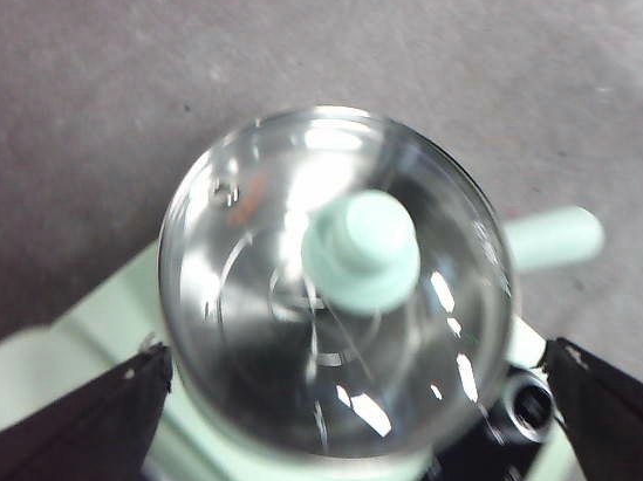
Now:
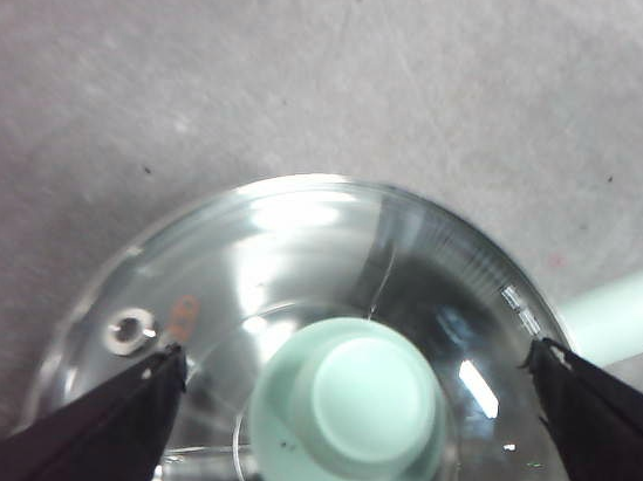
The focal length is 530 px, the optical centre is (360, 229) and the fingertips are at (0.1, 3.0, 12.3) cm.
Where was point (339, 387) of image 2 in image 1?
[361, 218]
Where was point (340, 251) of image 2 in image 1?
[353, 170]
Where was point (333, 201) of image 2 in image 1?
[353, 130]
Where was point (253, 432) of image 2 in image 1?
[301, 252]
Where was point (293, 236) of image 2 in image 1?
[323, 154]
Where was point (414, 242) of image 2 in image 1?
[407, 167]
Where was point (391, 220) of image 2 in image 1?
[391, 149]
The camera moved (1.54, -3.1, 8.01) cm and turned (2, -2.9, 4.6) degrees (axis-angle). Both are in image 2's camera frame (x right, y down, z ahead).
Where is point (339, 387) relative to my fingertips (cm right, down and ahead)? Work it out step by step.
Match in image 1: (361, 218)
Lens distortion: small
Corrected for the turn = (361, 218) rotated by (-2, 2.9, -4.6) degrees = (388, 235)
Parallax in y = 235 - 387 = -152 px
Pixels from centre = 235 - 229 = 6 px
Depth = (focal length · move down - pixels from centre · move ahead) / parallax = (530 · (-3.1) - 6 · 8.01) / (-152) = (-1643 - 48.06) / (-152) = -1691.06 / (-152) = 11.1 cm
Right of the camera = (x - centre x) · depth / focal length = (339 - 360) · 11.1 / 530 = -0.4 cm
Down from the camera = (y - centre y) · depth / focal length = (387 - 229) · 11.1 / 530 = 3.3 cm
From the fingertips = (right, down, depth) - fingertips = (-0.4, 3.3, 11.1) - (0.1, 3.0, 12.3) = (-0.5, 0.3, -1.2) cm
Is that point where the fingertips would close? yes
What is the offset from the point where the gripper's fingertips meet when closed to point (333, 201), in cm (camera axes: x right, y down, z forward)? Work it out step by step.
Match in image 1: (353, 130)
Lens distortion: small
Corrected for the turn = (353, 130) rotated by (-2, 2.9, -4.6) degrees = (373, 149)
Parallax in y = 149 - 201 = -52 px
Pixels from centre = 149 - 229 = -80 px
Depth = (focal length · move down - pixels from centre · move ahead) / parallax = (530 · (-3.1) - (-80) · 8.01) / (-52) = (-1643 - (-640.8)) / (-52) = -1002.2 / (-52) = 19.3 cm
Right of the camera = (x - centre x) · depth / focal length = (333 - 360) · 19.3 / 530 = -1.0 cm
Down from the camera = (y - centre y) · depth / focal length = (201 - 229) · 19.3 / 530 = -1.0 cm
From the fingertips = (right, down, depth) - fingertips = (-1.0, -1.0, 19.3) - (0.1, 3.0, 12.3) = (-1.1, -4.0, 7.0) cm
Is that point where the fingertips would close? no
